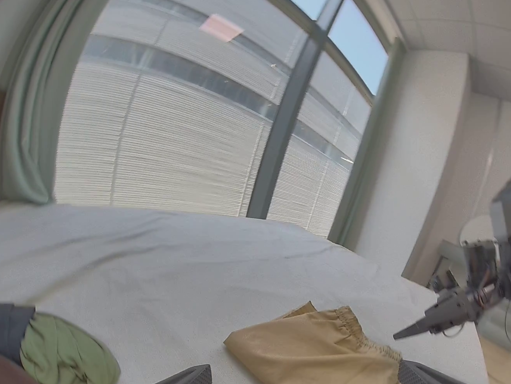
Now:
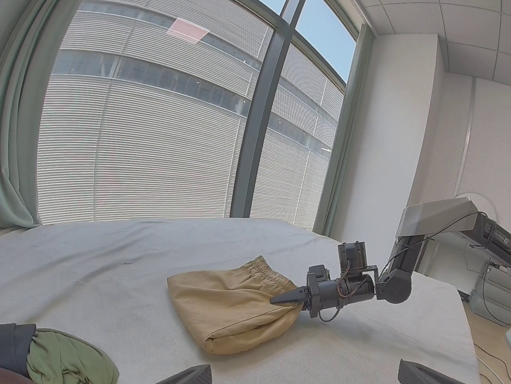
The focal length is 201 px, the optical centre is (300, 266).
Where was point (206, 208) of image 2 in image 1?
[223, 207]
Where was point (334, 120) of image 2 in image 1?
[357, 131]
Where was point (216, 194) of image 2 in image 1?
[234, 194]
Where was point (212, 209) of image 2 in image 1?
[229, 208]
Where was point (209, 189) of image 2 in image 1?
[228, 188]
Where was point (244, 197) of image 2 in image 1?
[262, 199]
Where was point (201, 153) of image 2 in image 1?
[224, 152]
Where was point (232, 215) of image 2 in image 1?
[248, 215]
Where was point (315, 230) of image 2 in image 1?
[330, 239]
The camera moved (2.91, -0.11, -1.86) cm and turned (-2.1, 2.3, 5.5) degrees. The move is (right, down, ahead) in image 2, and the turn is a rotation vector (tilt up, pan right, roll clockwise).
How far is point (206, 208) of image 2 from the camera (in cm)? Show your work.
In image 1: (223, 207)
Lens distortion: too large to triangulate
Depth ~ 134.3 cm
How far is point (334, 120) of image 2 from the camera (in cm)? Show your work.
In image 1: (357, 131)
Lens distortion: too large to triangulate
Depth ~ 194.9 cm
